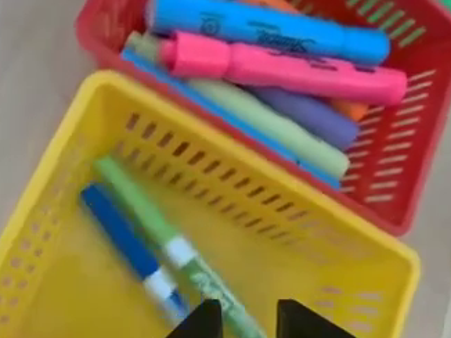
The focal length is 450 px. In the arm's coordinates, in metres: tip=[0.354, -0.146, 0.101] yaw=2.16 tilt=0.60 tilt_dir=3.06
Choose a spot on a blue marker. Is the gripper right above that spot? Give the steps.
Blue marker: pixel (125, 240)
Going straight down, the gripper lands at: (139, 302)
Error right in the image ≈ -0.011 m
Error up in the image ≈ 0.027 m
Image right, in the arm's axes = (cos(yaw), sin(yaw)) = (cos(2.16), sin(2.16)) = (-0.556, 0.831)
Image up, in the arm's axes = (-sin(yaw), cos(yaw)) = (-0.831, -0.556)
Move = error right * image right + error up * image up = -0.011 * (-0.556, 0.831) + 0.027 * (-0.831, -0.556) = (-0.016, -0.024) m
Target = tip + move = (0.354, -0.146) + (-0.016, -0.024) = (0.338, -0.170) m
Length of the move = sqrt((-0.016)^2 + (-0.024)^2) = 0.029 m
Lined up (within 0.02 m)? 0.029 >= 0.02, so no
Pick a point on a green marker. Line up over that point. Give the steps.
Green marker: pixel (161, 233)
Going straight down, the gripper lands at: (139, 302)
Error right in the image ≈ 0.000 m
Error up in the image ≈ 0.029 m
Image right, in the arm's axes = (cos(yaw), sin(yaw)) = (cos(2.16), sin(2.16)) = (-0.556, 0.831)
Image up, in the arm's axes = (-sin(yaw), cos(yaw)) = (-0.831, -0.556)
Move = error right * image right + error up * image up = 0.000 * (-0.556, 0.831) + 0.029 * (-0.831, -0.556) = (-0.024, -0.016) m
Target = tip + move = (0.354, -0.146) + (-0.024, -0.016) = (0.330, -0.162) m
Length of the move = sqrt((-0.024)^2 + (-0.016)^2) = 0.029 m
Lined up to begin with (within 0.02 m)? 0.029 >= 0.02, so no
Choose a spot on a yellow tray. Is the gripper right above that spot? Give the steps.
Yellow tray: pixel (36, 219)
Going straight down, the gripper lands at: (139, 302)
Error right in the image ≈ -0.048 m
Error up in the image ≈ 0.029 m
Image right, in the arm's axes = (cos(yaw), sin(yaw)) = (cos(2.16), sin(2.16)) = (-0.556, 0.831)
Image up, in the arm's axes = (-sin(yaw), cos(yaw)) = (-0.831, -0.556)
Move = error right * image right + error up * image up = -0.048 * (-0.556, 0.831) + 0.029 * (-0.831, -0.556) = (0.003, -0.056) m
Target = tip + move = (0.354, -0.146) + (0.003, -0.056) = (0.357, -0.202) m
Length of the move = sqrt(0.003^2 + (-0.056)^2) = 0.056 m
Lined up (within 0.02 m)? 0.056 >= 0.02, so no
